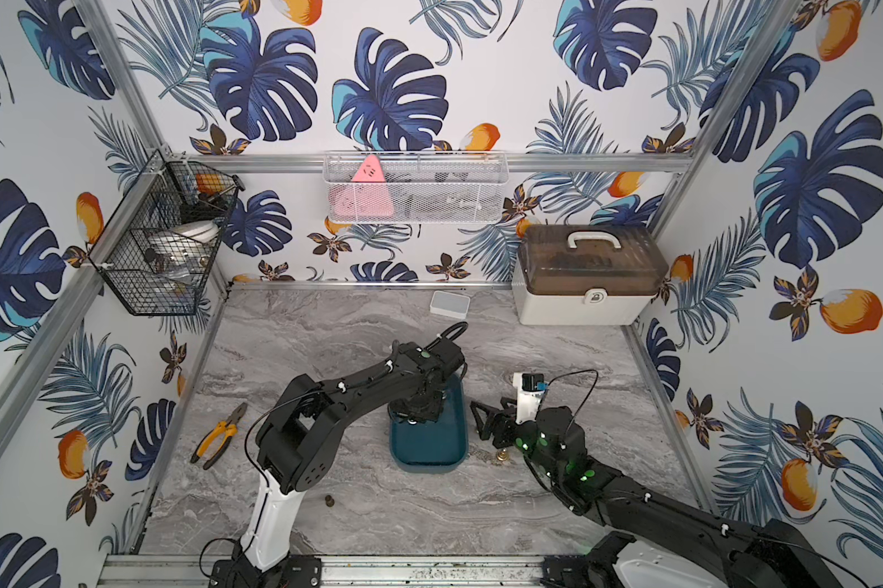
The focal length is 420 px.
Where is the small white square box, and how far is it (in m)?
(452, 304), 1.174 m
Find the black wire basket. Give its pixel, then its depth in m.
(158, 250), 0.829 m
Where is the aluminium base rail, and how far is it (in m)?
(375, 581), 0.773 m
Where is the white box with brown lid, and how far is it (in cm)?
(565, 274), 104.6 cm
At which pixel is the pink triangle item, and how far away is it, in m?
(363, 197), 0.899 m
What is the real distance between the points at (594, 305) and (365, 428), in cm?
63.7
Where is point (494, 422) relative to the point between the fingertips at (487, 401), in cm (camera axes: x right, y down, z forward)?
-0.7, 2.3, -9.3
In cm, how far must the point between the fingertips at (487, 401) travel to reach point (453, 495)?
20.9
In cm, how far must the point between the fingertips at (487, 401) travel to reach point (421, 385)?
22.9
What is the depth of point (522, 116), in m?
0.89
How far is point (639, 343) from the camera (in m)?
1.17
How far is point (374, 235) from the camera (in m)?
1.15
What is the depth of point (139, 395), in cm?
88.0
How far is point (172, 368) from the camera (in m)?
1.02
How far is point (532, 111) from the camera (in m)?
0.88
